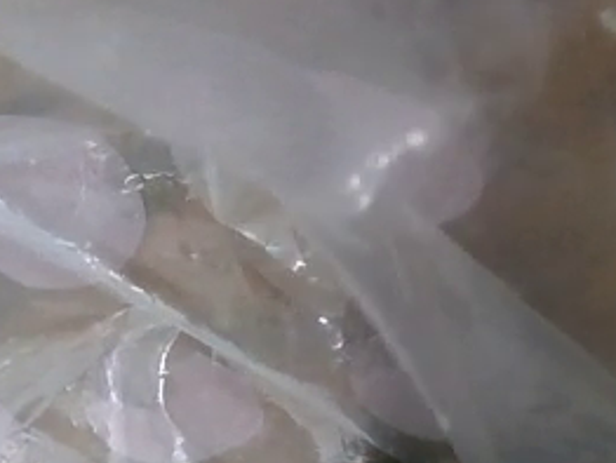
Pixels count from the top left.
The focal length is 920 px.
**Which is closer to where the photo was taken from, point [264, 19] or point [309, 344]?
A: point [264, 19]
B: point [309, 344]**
A

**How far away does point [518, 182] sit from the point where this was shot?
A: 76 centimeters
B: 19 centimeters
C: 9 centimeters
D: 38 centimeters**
C

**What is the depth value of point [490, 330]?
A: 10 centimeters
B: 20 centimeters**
A

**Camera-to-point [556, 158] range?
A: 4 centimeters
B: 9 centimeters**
B

